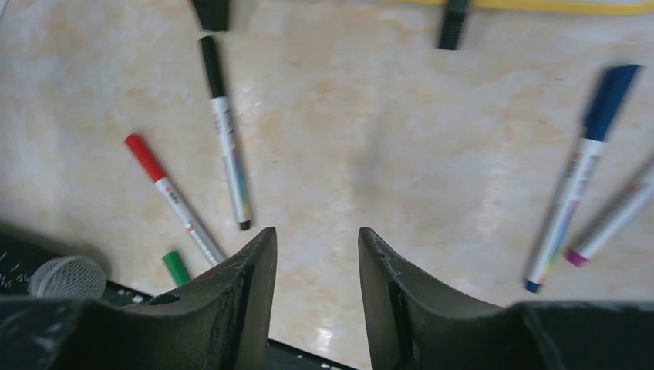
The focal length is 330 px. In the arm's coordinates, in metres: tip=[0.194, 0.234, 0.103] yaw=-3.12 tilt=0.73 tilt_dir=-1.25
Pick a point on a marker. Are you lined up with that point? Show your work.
Marker: at (618, 75)
Where the gripper would land, going straight down: (354, 194)
Offset right in the image ~ 0.147 m
Offset up in the image ~ 0.077 m
Image right, in the arm's axes = (cos(yaw), sin(yaw)) = (cos(-3.12), sin(-3.12)) = (-1.000, -0.022)
Image up, in the arm's axes = (-sin(yaw), cos(yaw)) = (0.022, -1.000)
Move = offset right * image right + offset up * image up = 0.147 * (-1.000, -0.022) + 0.077 * (0.022, -1.000) = (-0.145, -0.080) m
Goal = tip + move = (0.194, 0.234) + (-0.145, -0.080) = (0.049, 0.154) m
Distance to move = sqrt((-0.145)**2 + (-0.080)**2) = 0.166 m
Lined up (within 0.02 m)? 0.166 >= 0.02, so no
